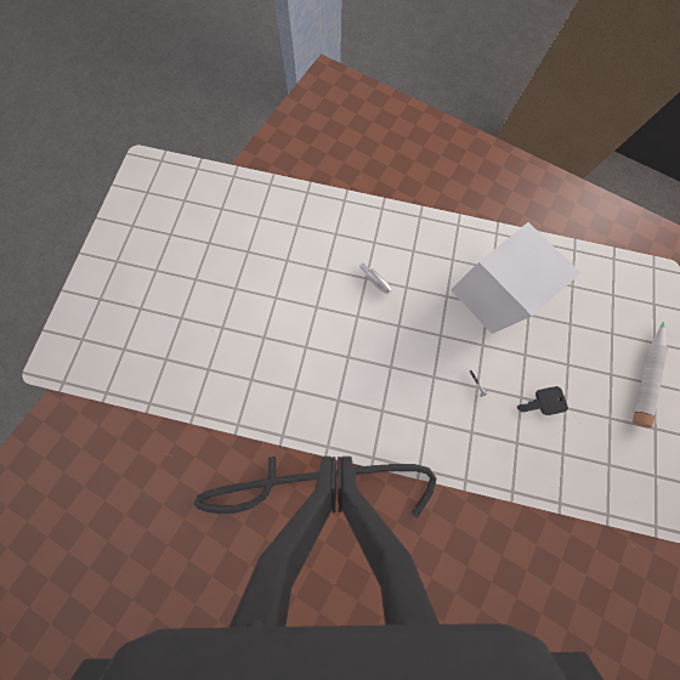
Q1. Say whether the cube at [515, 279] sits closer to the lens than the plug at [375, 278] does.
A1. yes

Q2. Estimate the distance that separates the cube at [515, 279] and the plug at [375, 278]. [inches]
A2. 4.4 inches

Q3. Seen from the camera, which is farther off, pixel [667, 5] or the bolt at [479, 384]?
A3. pixel [667, 5]

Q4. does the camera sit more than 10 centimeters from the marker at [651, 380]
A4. yes

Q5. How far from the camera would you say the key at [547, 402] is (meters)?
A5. 0.251 meters

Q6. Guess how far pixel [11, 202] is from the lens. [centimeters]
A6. 117.1 centimeters

